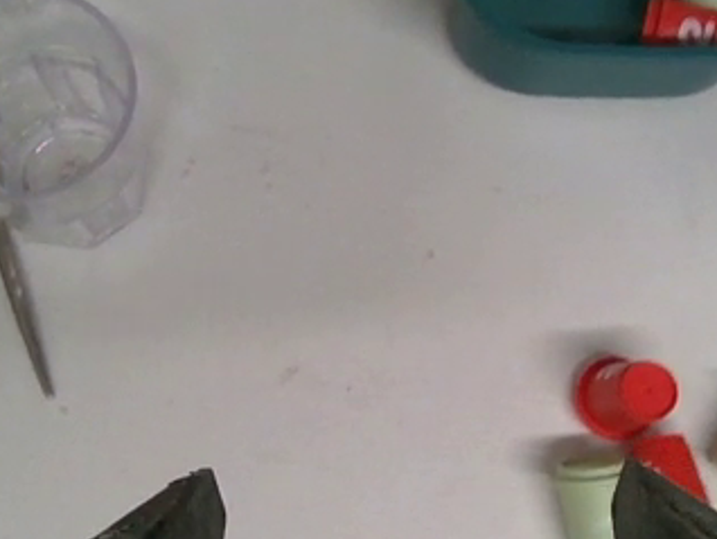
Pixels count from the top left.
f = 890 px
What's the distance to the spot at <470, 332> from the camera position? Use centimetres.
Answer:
40.0 cm
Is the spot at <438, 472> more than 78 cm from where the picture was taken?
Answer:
no
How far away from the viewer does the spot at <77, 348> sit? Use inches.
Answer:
15.3 in
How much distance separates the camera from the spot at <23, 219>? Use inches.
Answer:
13.8 in
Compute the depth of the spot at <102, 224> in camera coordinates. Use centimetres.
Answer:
37.9 cm
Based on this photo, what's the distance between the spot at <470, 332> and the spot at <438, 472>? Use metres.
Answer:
0.065 m
